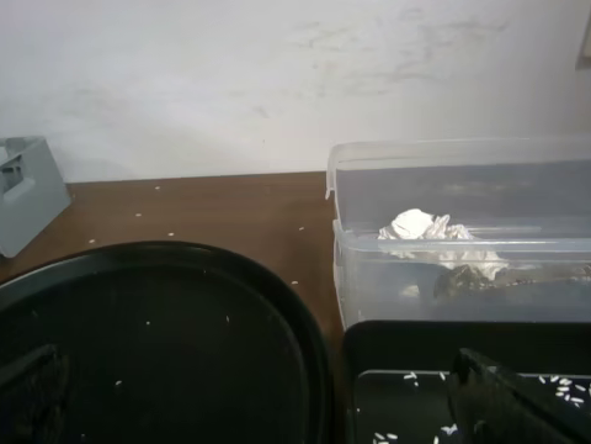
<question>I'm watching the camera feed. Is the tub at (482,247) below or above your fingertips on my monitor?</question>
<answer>above</answer>
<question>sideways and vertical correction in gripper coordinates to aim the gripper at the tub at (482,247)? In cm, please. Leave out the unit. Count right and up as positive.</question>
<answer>+13.9, -4.6</answer>
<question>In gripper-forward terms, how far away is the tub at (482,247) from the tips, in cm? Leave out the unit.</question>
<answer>14.7</answer>
